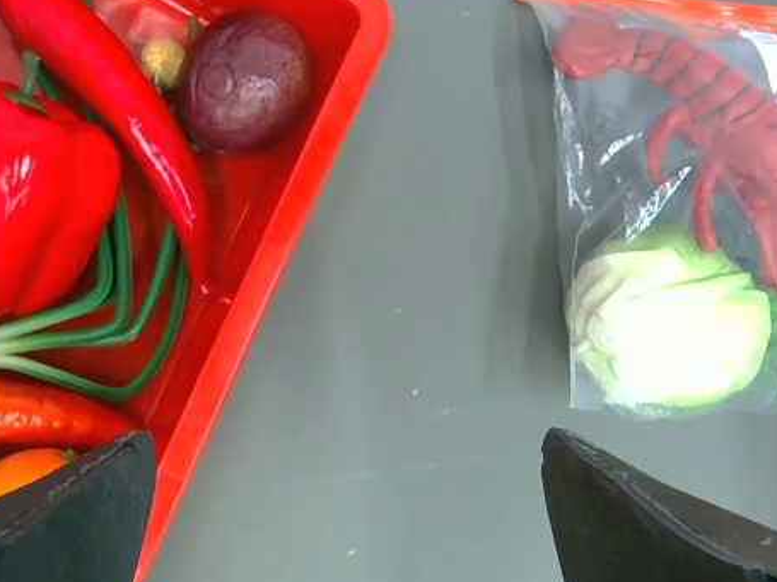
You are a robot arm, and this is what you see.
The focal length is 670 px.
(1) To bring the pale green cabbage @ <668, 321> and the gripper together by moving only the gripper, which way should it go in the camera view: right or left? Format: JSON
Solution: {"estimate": "right"}
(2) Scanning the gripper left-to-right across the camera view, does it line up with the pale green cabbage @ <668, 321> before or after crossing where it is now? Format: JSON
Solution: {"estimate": "after"}
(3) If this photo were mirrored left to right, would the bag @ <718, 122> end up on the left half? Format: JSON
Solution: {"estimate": "yes"}
